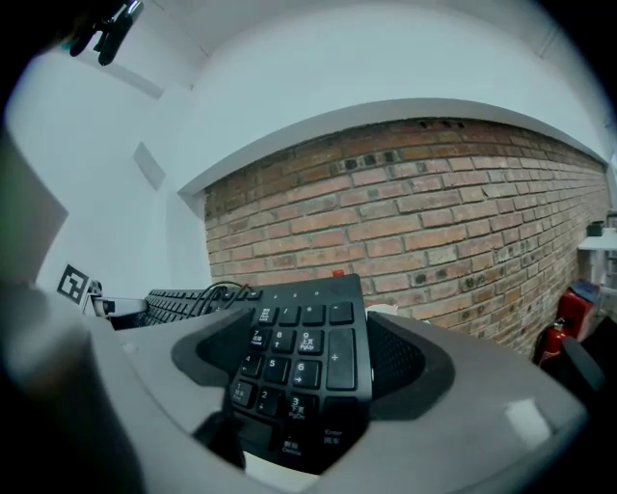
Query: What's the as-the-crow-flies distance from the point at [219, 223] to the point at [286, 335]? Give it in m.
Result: My estimate is 0.686 m.
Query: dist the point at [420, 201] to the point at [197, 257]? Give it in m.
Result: Looks like 0.924 m.
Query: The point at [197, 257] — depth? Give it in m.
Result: That's 0.596 m.
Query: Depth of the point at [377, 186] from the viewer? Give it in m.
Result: About 0.423 m from the camera.
